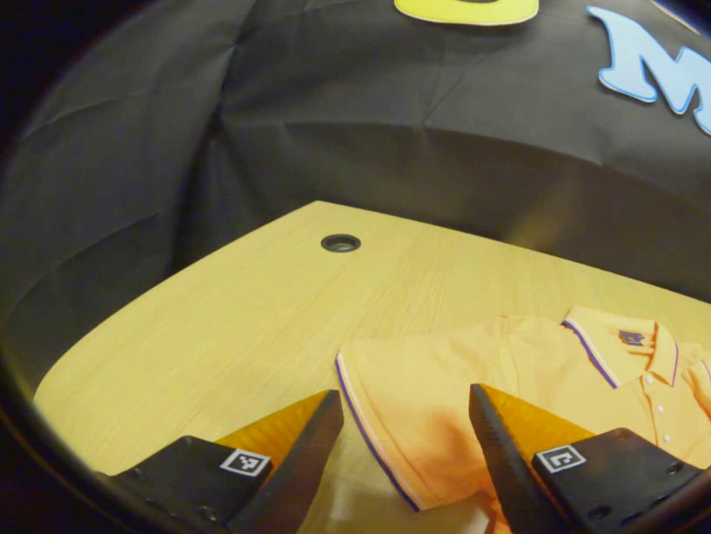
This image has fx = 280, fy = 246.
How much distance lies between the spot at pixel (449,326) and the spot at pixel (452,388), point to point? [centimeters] 7.8
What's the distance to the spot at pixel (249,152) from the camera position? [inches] 25.5
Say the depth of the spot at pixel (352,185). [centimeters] 55.2
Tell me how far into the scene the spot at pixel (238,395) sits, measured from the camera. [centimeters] 17.5
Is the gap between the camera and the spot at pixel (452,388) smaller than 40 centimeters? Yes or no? yes
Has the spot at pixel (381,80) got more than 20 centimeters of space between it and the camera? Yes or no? yes
